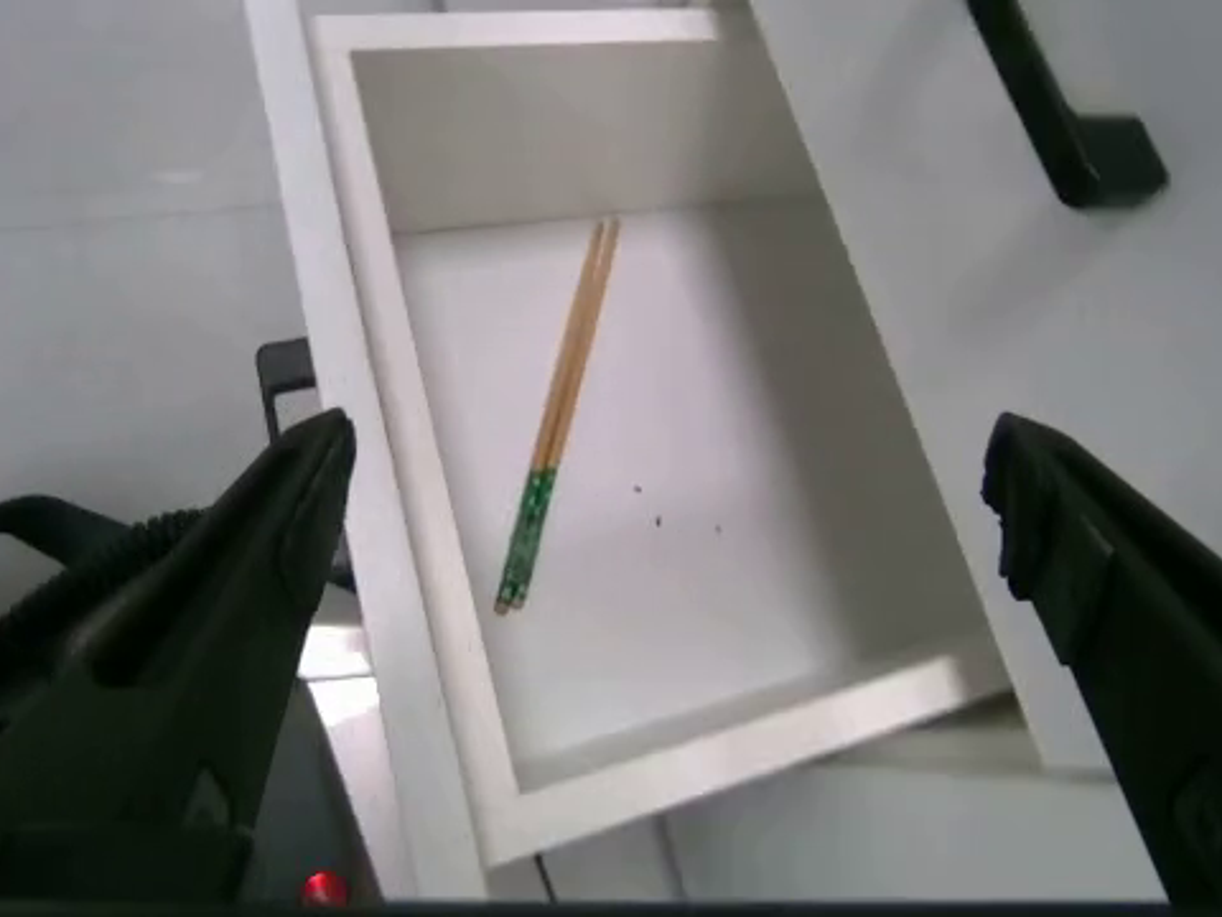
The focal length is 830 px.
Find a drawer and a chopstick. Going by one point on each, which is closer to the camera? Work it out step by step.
Drawer: pixel (749, 627), depth ≈ 41.6 cm
Chopstick: pixel (602, 245), depth ≈ 46.1 cm
Depths: 41.6 < 46.1
Closer: drawer
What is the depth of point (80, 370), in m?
0.75
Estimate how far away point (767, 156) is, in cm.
45.3
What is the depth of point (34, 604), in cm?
47.1
